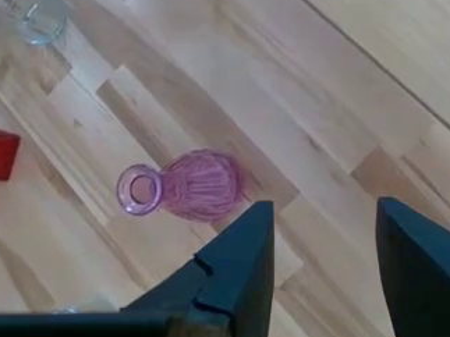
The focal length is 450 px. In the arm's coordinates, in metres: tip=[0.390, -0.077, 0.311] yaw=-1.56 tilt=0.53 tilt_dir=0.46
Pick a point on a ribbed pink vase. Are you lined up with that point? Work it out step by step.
Ribbed pink vase: pixel (195, 188)
Spot straight below the gripper: (380, 198)
Offset right in the picture ~ -0.141 m
Offset up in the picture ~ 0.008 m
Picture right, in the arm's axes = (cos(yaw), sin(yaw)) = (cos(-1.56), sin(-1.56)) = (0.011, -1.000)
Picture up, in the arm's axes = (-sin(yaw), cos(yaw)) = (1.000, 0.011)
Move = offset right * picture right + offset up * picture up = -0.141 * (0.011, -1.000) + 0.008 * (1.000, 0.011) = (0.006, 0.141) m
New position = tip + move = (0.390, -0.077) + (0.006, 0.141) = (0.396, 0.064) m
Distance to move = sqrt(0.006**2 + 0.141**2) = 0.141 m
Lined up (within 0.02 m)? 0.141 >= 0.02, so no
